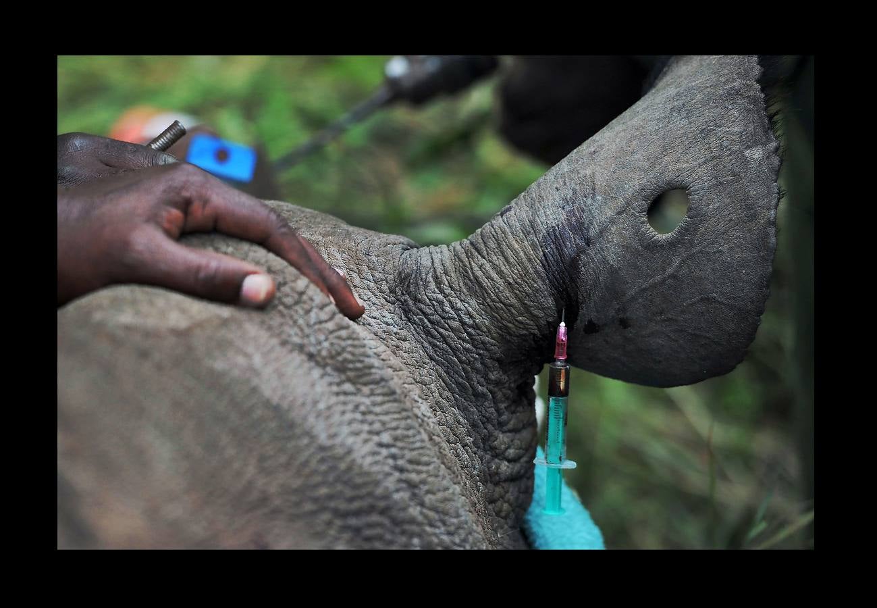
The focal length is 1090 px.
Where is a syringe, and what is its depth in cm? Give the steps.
Location: (556, 425)
Edge pixels: (553, 514), (565, 311)
Size in the image = √((565 − 553)² + (514 − 311)²) = 203 px
True size ≈ 10.9 cm
Depth = focal length × true size ÷ size in the image = 1090 × 10.9 ÷ 203 = 58.5 cm
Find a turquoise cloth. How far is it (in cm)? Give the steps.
Location: (560, 525)
Edge pixels: (536, 448), (584, 548)
Size in the image = √((584 − 536)² + (548 − 448)²) = 111 px
True size ≈ 6.4 cm
Depth = focal length × true size ÷ size in the image = 1090 × 6.4 ÷ 111 = 62.8 cm
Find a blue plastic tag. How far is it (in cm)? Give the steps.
Location: (222, 157)
Edge pixels: (188, 146), (254, 169)
Size in the image = √((254 − 188)² + (169 − 146)²) = 70 px
True size ≈ 4.5 cm
Depth = focal length × true size ÷ size in the image = 1090 × 4.5 ÷ 70 = 70.1 cm
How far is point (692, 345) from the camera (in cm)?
57.3
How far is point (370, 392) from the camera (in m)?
0.519
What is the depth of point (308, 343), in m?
0.512
